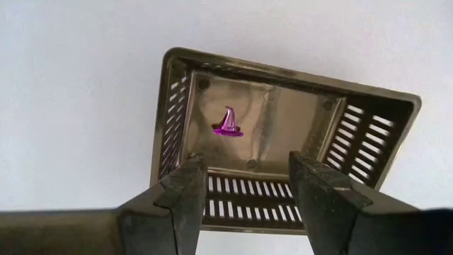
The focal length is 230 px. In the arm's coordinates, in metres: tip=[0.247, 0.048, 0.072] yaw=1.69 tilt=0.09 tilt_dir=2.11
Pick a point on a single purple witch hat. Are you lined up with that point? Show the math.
Single purple witch hat: pixel (226, 122)
Where the gripper would land: (231, 123)
Error right in the picture ≈ -0.004 m
Error up in the picture ≈ 0.001 m
Picture right, in the arm's axes = (cos(yaw), sin(yaw)) = (cos(1.69), sin(1.69)) = (-0.119, 0.993)
Picture up, in the arm's axes = (-sin(yaw), cos(yaw)) = (-0.993, -0.119)
Move = error right × picture right + error up × picture up = -0.004 × (-0.119, 0.993) + 0.001 × (-0.993, -0.119) = (-0.001, -0.004) m
New position = tip + move = (0.247, 0.048) + (-0.001, -0.004) = (0.246, 0.044) m
Distance to move = √((-0.001)² + (-0.004)²) = 0.004 m
Lined up (within 0.02 m)? 0.004 < 0.02, so yes
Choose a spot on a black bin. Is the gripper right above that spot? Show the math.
Black bin: pixel (284, 134)
Where the gripper would land: (231, 123)
Error right in the picture ≈ 0.044 m
Error up in the picture ≈ -0.012 m
Picture right, in the arm's axes = (cos(yaw), sin(yaw)) = (cos(1.69), sin(1.69)) = (-0.119, 0.993)
Picture up, in the arm's axes = (-sin(yaw), cos(yaw)) = (-0.993, -0.119)
Move = error right × picture right + error up × picture up = 0.044 × (-0.119, 0.993) + (-0.012) × (-0.993, -0.119) = (0.007, 0.045) m
New position = tip + move = (0.247, 0.048) + (0.007, 0.045) = (0.254, 0.093) m
Distance to move = √(0.007² + 0.045²) = 0.046 m
Lined up (within 0.02 m)? 0.046 ≥ 0.02, so no
